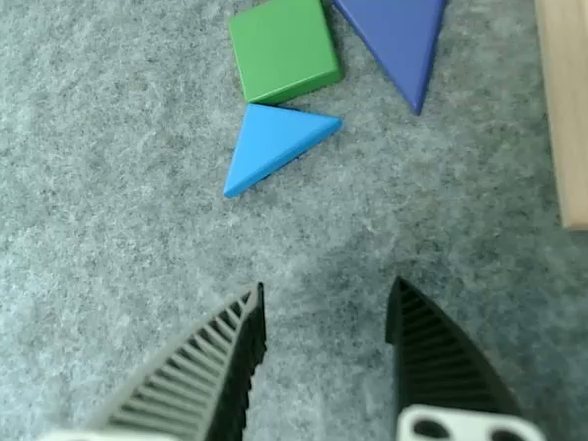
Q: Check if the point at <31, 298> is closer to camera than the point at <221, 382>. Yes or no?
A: no
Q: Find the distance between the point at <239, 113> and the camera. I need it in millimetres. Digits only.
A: 163
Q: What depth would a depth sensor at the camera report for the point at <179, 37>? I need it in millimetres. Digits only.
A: 176
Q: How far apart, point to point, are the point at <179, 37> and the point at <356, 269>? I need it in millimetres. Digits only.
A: 113
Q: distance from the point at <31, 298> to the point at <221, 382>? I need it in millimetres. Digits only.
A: 120
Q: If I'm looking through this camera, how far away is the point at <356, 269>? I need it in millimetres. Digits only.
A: 142
